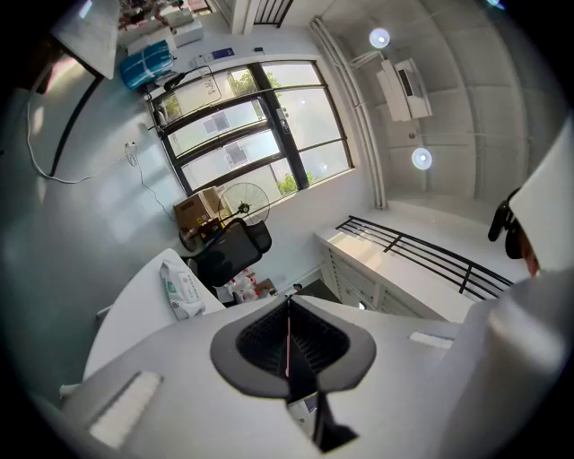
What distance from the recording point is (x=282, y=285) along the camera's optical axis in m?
3.58

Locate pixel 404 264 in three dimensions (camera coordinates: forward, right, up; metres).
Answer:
(1.665, 1.809, -0.554)

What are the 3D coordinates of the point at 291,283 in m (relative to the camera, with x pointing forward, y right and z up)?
(3.680, 0.152, -1.556)

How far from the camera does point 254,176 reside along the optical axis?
287.4cm

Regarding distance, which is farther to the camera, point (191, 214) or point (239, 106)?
point (239, 106)

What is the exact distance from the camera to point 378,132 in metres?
3.01

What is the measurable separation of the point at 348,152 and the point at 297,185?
6.361 ft

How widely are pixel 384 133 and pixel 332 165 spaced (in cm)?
215.0

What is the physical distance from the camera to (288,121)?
271.4 cm

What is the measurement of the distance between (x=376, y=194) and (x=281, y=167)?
2.89 metres

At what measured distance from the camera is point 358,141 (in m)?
3.10

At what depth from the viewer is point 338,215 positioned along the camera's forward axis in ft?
11.76

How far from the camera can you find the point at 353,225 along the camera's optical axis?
10.889 feet

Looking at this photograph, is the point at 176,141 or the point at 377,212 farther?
the point at 377,212

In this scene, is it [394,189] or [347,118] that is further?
[394,189]

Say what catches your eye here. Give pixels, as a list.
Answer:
- stick (287, 342)

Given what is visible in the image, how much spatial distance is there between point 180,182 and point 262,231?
257.0cm

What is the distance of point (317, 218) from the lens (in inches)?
133.26
